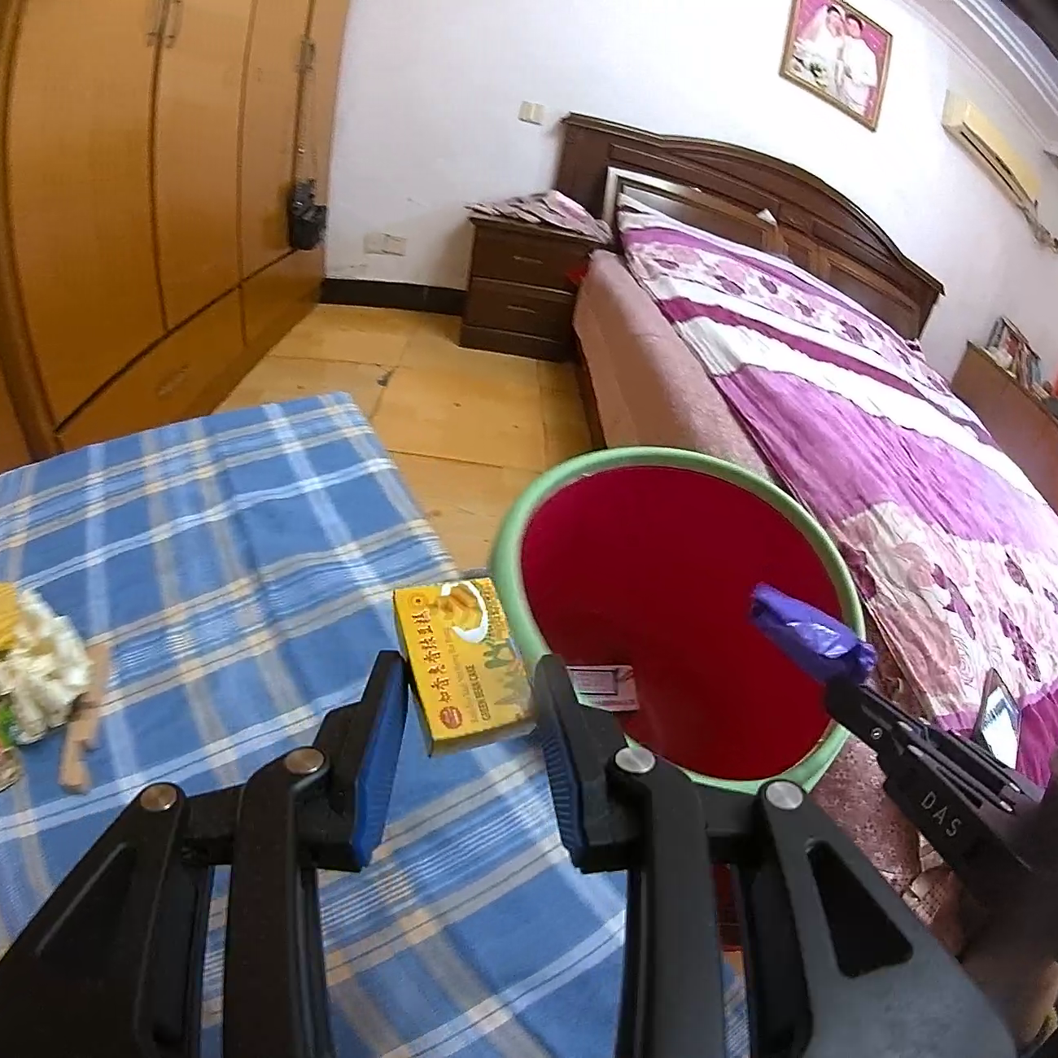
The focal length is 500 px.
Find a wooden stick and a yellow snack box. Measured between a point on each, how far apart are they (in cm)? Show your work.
Wooden stick: pixel (83, 728), depth ≈ 16.4 cm
Yellow snack box: pixel (462, 664), depth ≈ 11.3 cm
Offset in the image plane ≈ 18.6 cm
Depth offset = 16.4 − 11.3 = 5.1 cm
Total distance = √(offset in the image plane² + depth offset²) = √(18.6² + 5.1²) = 19.3 cm
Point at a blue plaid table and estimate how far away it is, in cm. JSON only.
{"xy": [198, 505], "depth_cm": 28.7}
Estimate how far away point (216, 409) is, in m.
1.30
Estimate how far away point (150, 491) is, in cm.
28.8
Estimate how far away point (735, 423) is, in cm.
70.7
